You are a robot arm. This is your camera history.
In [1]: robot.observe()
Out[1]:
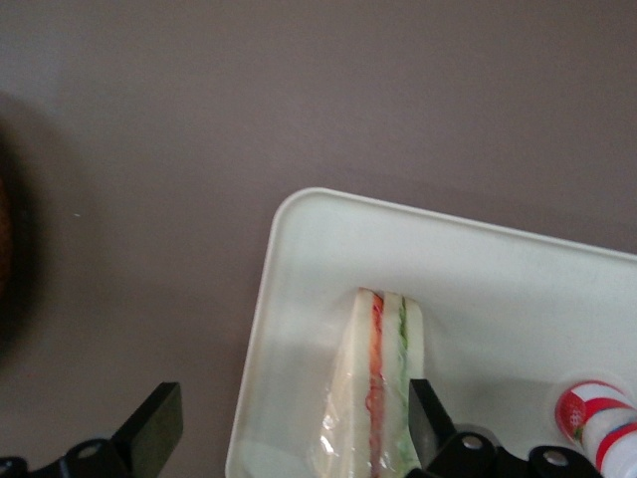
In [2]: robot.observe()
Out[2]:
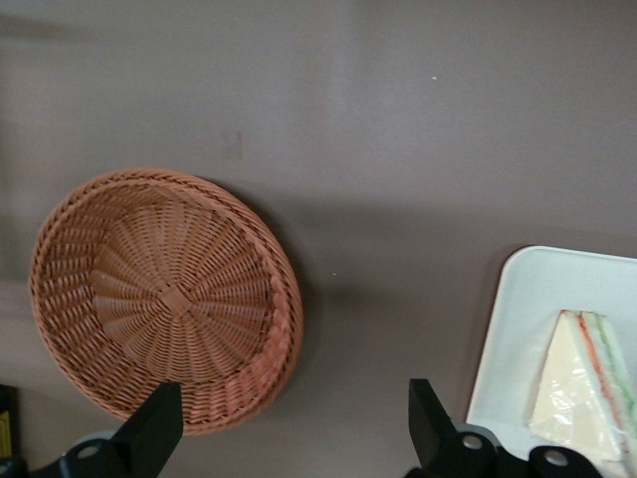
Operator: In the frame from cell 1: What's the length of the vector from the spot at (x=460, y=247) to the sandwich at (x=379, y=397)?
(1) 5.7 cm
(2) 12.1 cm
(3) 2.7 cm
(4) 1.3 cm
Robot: 2
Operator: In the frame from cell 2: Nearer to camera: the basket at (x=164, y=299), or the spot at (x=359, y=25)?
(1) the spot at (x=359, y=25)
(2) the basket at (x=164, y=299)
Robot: 1
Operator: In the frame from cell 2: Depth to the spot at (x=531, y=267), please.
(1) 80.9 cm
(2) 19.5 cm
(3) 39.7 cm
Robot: 3
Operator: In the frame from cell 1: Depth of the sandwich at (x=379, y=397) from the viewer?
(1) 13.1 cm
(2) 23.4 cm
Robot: 2
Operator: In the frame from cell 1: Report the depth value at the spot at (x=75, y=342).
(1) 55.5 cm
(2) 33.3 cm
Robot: 2
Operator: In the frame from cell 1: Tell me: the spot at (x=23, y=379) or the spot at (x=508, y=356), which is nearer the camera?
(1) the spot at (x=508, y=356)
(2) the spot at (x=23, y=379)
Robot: 1
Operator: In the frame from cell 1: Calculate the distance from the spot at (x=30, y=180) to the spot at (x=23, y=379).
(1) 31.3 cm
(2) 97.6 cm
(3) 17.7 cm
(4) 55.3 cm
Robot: 3
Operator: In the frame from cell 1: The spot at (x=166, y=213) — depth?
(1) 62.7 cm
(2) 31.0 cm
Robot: 2
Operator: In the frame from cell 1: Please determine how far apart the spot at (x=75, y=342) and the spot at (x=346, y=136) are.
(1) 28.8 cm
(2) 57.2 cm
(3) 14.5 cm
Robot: 1
